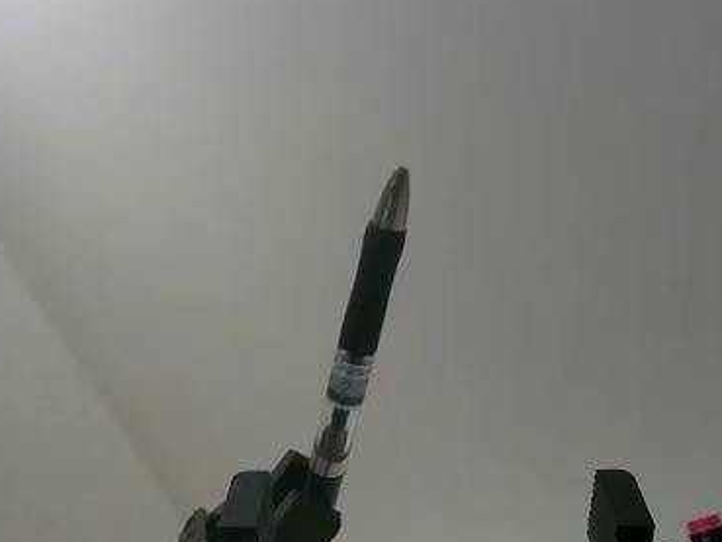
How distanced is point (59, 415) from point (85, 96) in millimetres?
419

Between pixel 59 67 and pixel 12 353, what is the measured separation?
0.383 m

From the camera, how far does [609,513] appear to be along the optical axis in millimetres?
160

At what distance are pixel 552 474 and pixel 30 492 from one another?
64.6 cm

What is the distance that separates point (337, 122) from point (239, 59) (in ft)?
0.304

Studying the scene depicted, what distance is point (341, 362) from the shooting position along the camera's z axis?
0.222m

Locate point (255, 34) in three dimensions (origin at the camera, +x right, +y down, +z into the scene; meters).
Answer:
(-0.070, -0.157, 0.528)

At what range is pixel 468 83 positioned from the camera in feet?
1.420

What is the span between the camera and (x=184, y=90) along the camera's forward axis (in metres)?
0.605

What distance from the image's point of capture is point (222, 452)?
0.838 metres

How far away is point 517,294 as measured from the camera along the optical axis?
471mm

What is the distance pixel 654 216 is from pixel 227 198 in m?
0.350

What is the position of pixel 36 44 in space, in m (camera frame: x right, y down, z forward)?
(-0.293, -0.204, 0.718)

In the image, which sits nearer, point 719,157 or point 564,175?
point 719,157

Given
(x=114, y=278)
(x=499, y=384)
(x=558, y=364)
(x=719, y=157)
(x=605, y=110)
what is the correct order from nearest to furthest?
(x=719, y=157)
(x=605, y=110)
(x=558, y=364)
(x=499, y=384)
(x=114, y=278)

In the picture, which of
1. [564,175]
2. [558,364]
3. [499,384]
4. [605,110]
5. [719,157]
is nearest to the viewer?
[719,157]

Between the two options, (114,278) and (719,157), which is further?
(114,278)

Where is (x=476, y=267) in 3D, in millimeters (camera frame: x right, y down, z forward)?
(73, -2, 484)

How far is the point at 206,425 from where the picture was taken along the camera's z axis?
0.828m

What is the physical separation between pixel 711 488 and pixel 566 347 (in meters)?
0.116

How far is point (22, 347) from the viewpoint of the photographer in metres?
0.934

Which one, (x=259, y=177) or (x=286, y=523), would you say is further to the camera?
(x=259, y=177)

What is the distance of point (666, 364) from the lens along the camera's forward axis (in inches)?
16.51
